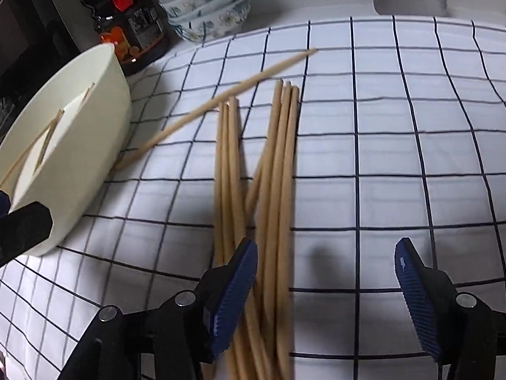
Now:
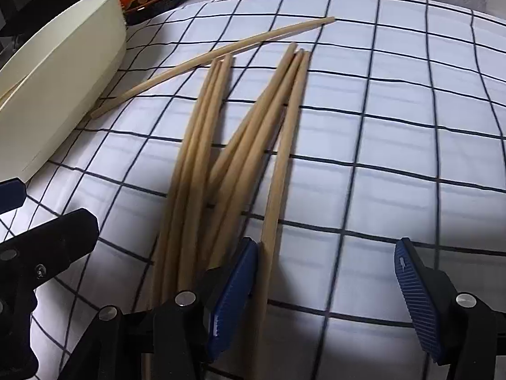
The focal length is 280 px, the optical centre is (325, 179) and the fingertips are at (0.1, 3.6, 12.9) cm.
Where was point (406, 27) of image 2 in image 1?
[379, 45]
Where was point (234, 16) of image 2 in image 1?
[227, 59]
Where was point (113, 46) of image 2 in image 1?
[122, 100]
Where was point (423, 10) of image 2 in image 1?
[391, 27]
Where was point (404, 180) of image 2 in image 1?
[395, 180]
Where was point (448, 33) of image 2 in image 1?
[416, 43]
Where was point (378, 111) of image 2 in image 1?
[366, 128]
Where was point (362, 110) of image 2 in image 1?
[353, 130]
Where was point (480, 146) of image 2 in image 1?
[455, 141]
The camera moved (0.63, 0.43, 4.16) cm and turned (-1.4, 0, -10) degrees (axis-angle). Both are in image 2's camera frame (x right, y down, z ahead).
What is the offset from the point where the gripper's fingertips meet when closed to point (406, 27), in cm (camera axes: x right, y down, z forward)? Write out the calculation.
Match in image 1: (379, 45)
Lens distortion: too large to triangulate
Depth by eye ≈ 22.0 cm
Right of the camera ≈ 7.4 cm
Down from the camera ≈ -13.9 cm
From the fingertips = (right, down, depth) - fingertips = (7.4, -13.9, 22.0) - (0.1, 3.6, 12.9) = (7.3, -17.5, 9.1) cm
Would the fingertips close on that exact spot? no
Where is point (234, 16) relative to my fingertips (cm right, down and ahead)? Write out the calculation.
Match in image 1: (227, 59)
Lens distortion: too large to triangulate
Depth by eye ≈ 23.4 cm
Right of the camera ≈ -9.1 cm
Down from the camera ≈ -16.3 cm
From the fingertips = (right, down, depth) - fingertips = (-9.1, -16.3, 23.4) - (0.1, 3.6, 12.9) = (-9.2, -19.9, 10.5) cm
Would the fingertips close on that exact spot? no
